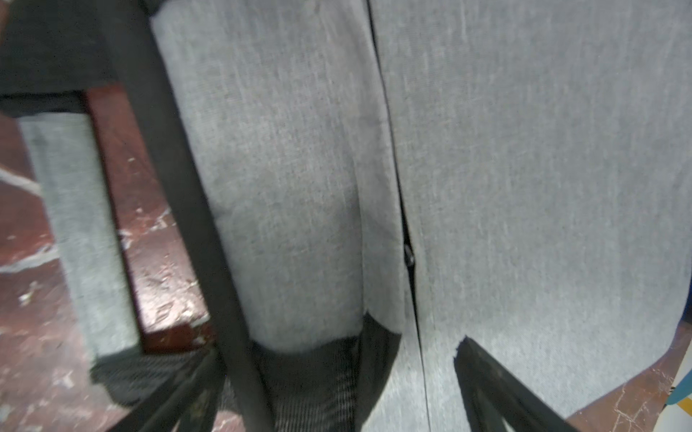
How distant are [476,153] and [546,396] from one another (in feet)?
0.490

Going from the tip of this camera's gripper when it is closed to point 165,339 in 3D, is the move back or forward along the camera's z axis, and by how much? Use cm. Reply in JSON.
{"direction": "forward", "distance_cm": 2.0}

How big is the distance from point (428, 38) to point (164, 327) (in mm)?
163

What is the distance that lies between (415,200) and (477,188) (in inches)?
1.27

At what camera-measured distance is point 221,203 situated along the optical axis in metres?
0.084

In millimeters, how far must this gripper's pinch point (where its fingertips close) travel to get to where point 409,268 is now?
41

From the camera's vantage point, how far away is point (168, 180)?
8.0 centimetres

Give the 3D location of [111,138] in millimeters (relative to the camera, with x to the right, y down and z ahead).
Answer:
(-93, -28, 98)

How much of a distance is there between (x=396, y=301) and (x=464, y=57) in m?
0.096

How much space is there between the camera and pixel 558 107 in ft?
0.385

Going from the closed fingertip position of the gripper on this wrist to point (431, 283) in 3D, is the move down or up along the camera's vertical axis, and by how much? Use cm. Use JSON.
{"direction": "up", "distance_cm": 2.1}

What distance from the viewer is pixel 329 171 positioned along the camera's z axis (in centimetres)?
9.0

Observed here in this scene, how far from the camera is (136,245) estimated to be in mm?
106

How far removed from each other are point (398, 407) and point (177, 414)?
93mm

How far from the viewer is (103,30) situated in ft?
0.235

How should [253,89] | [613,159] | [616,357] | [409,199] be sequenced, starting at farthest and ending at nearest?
[616,357] → [613,159] → [409,199] → [253,89]

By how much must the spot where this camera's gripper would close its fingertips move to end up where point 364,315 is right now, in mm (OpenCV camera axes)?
(9, -12, 3)

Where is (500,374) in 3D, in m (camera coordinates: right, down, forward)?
(0.049, 0.046, 0.073)

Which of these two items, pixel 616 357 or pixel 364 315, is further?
pixel 616 357

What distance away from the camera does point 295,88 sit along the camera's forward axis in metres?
0.083

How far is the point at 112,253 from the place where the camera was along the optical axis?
4.04 inches

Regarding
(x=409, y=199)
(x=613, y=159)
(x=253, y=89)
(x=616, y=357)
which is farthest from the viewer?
(x=616, y=357)

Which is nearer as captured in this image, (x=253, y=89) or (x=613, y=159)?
(x=253, y=89)

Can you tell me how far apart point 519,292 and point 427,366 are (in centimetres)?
5.9

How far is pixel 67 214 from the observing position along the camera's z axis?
0.097 m

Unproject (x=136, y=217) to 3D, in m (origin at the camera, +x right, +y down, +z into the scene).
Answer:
(-0.088, 0.002, 0.105)
